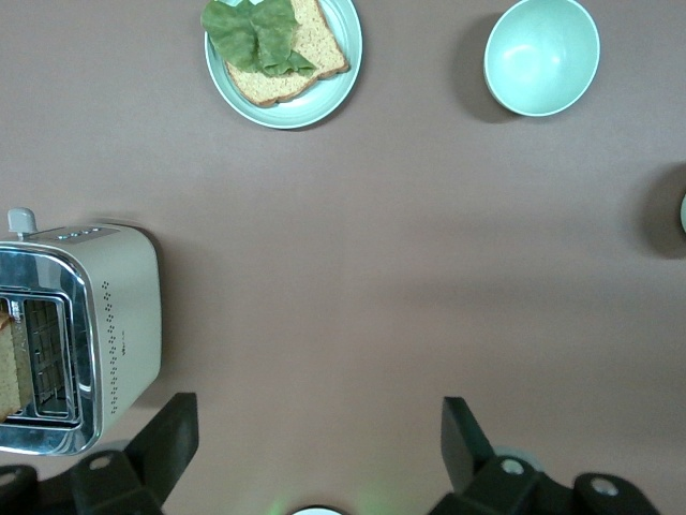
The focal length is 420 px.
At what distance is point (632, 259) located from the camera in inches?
23.31

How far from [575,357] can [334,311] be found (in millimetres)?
371

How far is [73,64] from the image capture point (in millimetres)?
551

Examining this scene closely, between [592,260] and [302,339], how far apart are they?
0.438 meters

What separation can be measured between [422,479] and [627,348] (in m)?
0.379

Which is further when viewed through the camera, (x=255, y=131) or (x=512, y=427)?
(x=512, y=427)

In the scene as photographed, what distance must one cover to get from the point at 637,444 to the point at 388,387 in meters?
0.409

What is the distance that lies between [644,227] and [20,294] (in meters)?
0.782

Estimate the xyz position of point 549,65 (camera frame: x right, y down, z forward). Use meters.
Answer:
(0.261, -0.252, 0.529)

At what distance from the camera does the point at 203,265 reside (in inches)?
23.98

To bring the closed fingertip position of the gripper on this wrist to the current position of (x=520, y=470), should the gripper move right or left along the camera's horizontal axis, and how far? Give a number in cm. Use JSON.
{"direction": "right", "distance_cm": 5.3}

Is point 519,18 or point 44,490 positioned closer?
point 44,490

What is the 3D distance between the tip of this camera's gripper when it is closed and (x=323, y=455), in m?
0.568

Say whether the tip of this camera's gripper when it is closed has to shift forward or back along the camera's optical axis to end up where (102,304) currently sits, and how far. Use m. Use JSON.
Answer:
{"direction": "forward", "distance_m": 0.297}

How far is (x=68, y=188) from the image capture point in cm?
58.7

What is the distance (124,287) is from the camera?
0.507 metres

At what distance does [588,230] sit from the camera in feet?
1.919

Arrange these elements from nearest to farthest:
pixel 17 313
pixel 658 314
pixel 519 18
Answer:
pixel 17 313, pixel 519 18, pixel 658 314

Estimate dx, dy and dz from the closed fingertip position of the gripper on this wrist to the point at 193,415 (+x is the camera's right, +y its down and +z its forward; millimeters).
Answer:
(-44, -8, -18)

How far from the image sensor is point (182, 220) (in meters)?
0.595

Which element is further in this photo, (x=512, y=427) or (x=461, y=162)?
(x=512, y=427)

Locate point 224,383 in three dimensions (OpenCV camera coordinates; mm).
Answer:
(-191, 190, 650)

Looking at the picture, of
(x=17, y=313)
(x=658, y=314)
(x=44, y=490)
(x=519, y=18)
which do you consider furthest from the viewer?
(x=658, y=314)

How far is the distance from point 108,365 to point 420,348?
0.416 m

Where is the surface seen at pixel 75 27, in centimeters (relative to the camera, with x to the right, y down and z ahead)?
(-35.5, -30.8, 54.1)

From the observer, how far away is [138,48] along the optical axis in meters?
0.545

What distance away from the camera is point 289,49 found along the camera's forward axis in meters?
0.513
